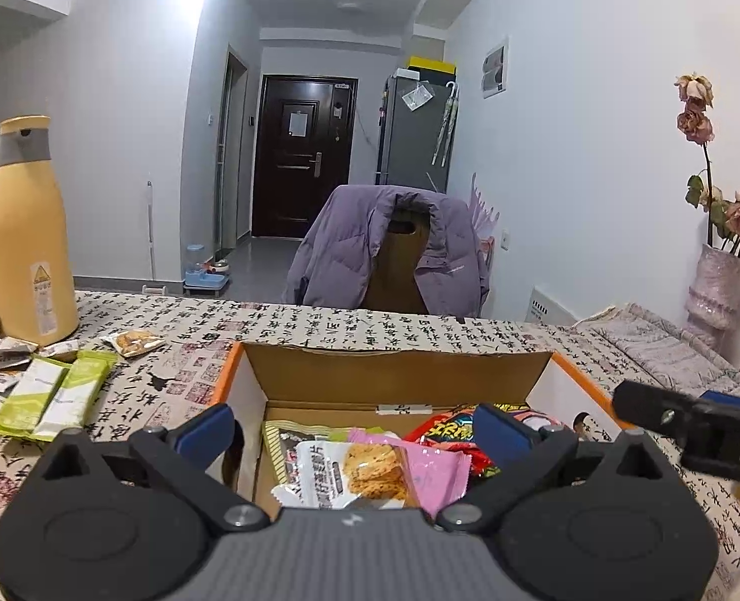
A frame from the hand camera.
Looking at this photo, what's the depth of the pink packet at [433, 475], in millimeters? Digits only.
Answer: 228
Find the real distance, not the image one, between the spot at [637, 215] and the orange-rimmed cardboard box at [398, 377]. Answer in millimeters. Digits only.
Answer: 1021
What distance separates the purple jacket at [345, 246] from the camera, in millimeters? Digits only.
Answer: 1113
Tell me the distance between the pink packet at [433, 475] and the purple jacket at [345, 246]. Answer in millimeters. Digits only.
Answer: 935
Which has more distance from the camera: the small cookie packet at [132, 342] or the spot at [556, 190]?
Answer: spot at [556, 190]
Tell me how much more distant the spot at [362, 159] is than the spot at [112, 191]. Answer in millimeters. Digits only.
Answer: 2249
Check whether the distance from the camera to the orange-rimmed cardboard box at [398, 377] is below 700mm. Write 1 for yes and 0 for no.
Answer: 1
